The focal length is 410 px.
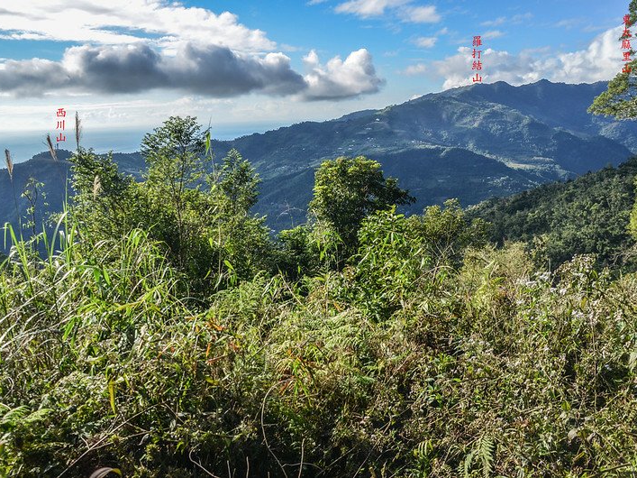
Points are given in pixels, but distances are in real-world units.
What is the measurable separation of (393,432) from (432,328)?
0.99m

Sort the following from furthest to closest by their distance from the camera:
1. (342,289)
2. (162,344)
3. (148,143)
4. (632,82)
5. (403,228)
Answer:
1. (632,82)
2. (148,143)
3. (403,228)
4. (342,289)
5. (162,344)

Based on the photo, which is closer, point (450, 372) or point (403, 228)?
point (450, 372)

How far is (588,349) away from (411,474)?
56.5 inches

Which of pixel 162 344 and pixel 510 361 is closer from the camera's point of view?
pixel 162 344

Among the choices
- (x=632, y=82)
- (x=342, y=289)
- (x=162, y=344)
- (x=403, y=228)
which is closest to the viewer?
(x=162, y=344)

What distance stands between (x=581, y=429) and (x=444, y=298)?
1.35m

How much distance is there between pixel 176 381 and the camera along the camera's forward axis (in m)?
2.05

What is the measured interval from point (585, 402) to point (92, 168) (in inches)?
894

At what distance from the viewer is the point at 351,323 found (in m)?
3.28

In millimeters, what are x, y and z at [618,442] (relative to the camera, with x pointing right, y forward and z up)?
(1488, 2092, -1008)

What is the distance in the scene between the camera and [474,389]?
8.12 feet

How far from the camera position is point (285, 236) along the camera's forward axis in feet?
81.3

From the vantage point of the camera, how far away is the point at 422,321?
3.06 m

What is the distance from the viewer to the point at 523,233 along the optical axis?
227ft

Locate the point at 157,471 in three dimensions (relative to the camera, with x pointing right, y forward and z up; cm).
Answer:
(-69, 175, -100)

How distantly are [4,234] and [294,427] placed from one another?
232 centimetres

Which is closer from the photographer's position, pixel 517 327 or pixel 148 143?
pixel 517 327

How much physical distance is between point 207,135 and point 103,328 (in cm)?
220

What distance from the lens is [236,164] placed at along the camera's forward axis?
94.8ft

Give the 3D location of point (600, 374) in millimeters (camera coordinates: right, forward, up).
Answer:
(1743, 2605, -839)

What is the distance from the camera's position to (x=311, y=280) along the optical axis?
4738mm

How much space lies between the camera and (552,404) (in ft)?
7.49
